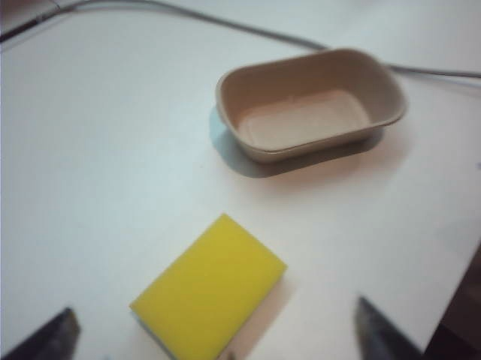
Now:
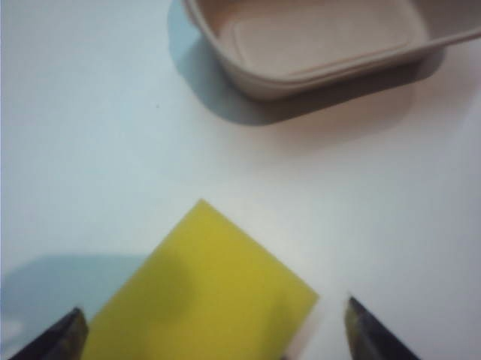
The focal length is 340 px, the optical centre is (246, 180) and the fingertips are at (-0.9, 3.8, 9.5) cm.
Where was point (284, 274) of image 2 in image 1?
[267, 253]
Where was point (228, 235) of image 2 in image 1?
[236, 232]
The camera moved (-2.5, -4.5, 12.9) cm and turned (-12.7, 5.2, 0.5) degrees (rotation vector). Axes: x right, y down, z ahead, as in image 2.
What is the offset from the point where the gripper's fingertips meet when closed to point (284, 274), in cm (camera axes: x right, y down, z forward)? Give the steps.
Same point in image 1: (267, 253)
Lens distortion: small
With the camera's turn undone = (267, 253) rotated by (12.7, -5.2, -0.5) degrees = (236, 176)
Shift in y = 176 − 274 = -98 px
Pixels from centre = 176 − 180 = -4 px
Depth = (focal length × move down − pixels from centre × move ahead) / shift = (340 × (-4.5) − (-4) × 12.9) / (-98) = (-1530 − (-51.6)) / (-98) = -1478.4 / (-98) = 15.1 cm
Right of the camera = (x − centre x) × depth / focal length = (284 − 246) × 15.1 / 340 = 1.7 cm
Down from the camera = (y − centre y) × depth / focal length = (274 − 180) × 15.1 / 340 = 4.2 cm
Offset = (right, down, depth) − fingertips = (1.7, 4.2, 15.1) − (-0.9, 3.8, 9.5) = (2.6, 0.4, 5.6) cm
If I closed now, would that point be between the fingertips? no
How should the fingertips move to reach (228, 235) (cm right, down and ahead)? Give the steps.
Same point in image 1: (236, 232)
Lens distortion: small
With the camera's turn undone = (236, 232) rotated by (12.7, -5.2, -0.5) degrees = (205, 156)
Shift in y = 156 − 235 = -79 px
Pixels from centre = 156 − 180 = -24 px
Depth = (focal length × move down − pixels from centre × move ahead) / shift = (340 × (-4.5) − (-24) × 12.9) / (-79) = (-1530 − (-309.6)) / (-79) = -1220.4 / (-79) = 15.4 cm
Right of the camera = (x − centre x) × depth / focal length = (228 − 246) × 15.4 / 340 = -0.8 cm
Down from the camera = (y − centre y) × depth / focal length = (235 − 180) × 15.4 / 340 = 2.5 cm
Offset = (right, down, depth) − fingertips = (-0.8, 2.5, 15.4) − (-0.9, 3.8, 9.5) = (0.1, -1.3, 5.9) cm
If I closed now, would that point be between the fingertips? no
